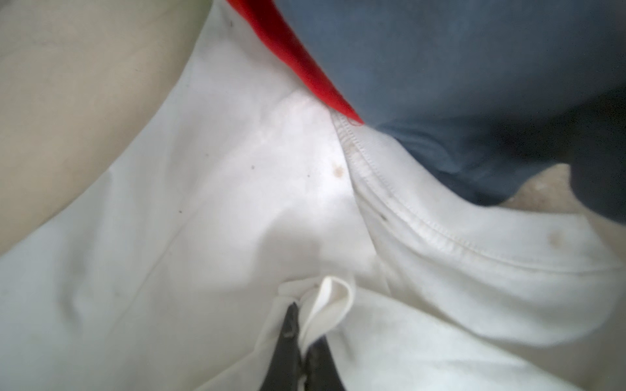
> Aligning with the white t-shirt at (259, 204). Lateral correction? Vertical correction? In centimeters, please.
2.0cm left, then 3.2cm up
> Quick check: fingertips to the white t-shirt, along the approach axis, how far? In centimeters, please.
3.4cm
